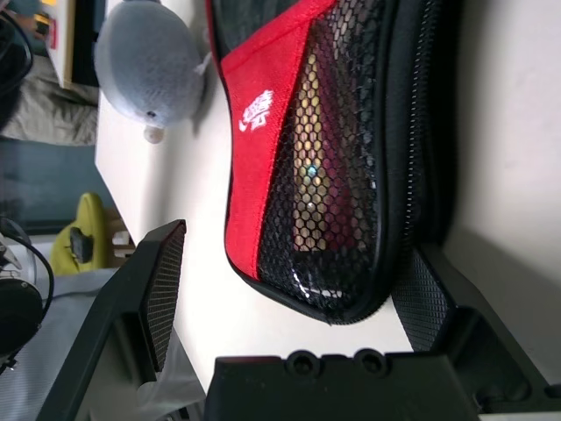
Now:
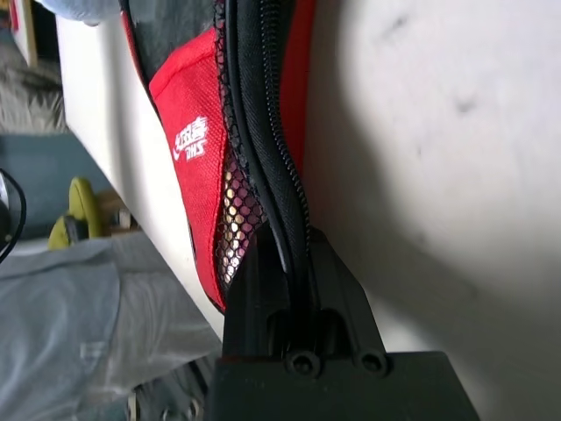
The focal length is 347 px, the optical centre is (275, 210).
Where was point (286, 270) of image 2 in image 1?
on the gripper
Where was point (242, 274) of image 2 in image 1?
on the gripper
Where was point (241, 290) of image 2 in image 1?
on the gripper
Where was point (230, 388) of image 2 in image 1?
on the gripper
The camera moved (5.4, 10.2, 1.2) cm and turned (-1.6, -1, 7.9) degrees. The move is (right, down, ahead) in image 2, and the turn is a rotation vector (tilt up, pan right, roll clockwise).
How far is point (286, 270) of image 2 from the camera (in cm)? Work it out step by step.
Match in image 1: it moves with the camera, so can't triangulate
Depth ≈ 9.8 cm
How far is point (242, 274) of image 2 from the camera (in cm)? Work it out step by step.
Match in image 1: it moves with the camera, so can't triangulate
Depth ≈ 9.8 cm
